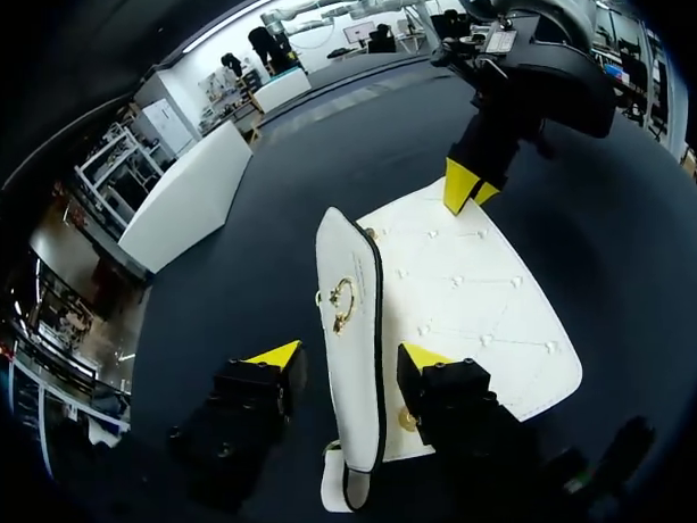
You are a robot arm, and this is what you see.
Need the farther of the spot at (240,113) and the spot at (409,168) from the camera. Reply in plain English.
The spot at (240,113).
Which is at a greater distance from the camera, the spot at (288,85) or the spot at (335,111)? Reply in plain English.
That would be the spot at (288,85).
What's the distance between the spot at (288,85) and the spot at (357,96)? I need it in meters. Reply in plain English.
Best guess: 0.784 meters.
